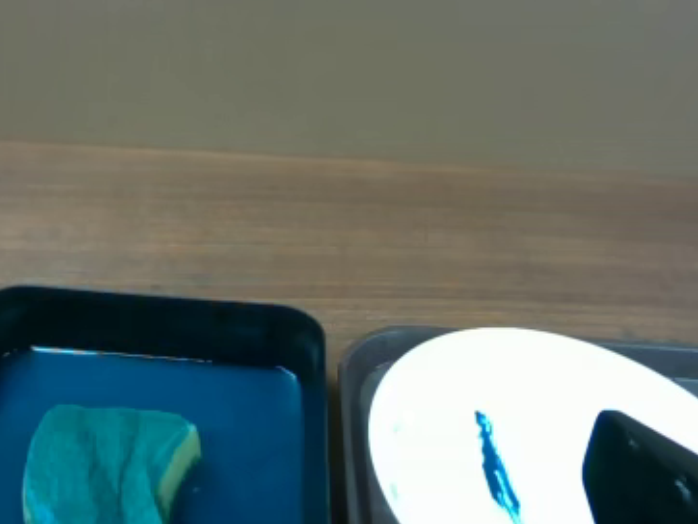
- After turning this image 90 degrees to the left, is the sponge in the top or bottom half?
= bottom
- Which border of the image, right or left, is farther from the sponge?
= right
